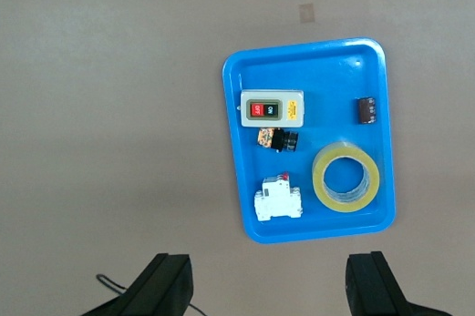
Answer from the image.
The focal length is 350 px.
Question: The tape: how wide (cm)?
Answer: 11.0cm

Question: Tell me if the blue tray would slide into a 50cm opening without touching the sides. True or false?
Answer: true

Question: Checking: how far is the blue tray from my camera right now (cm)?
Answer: 60.0cm

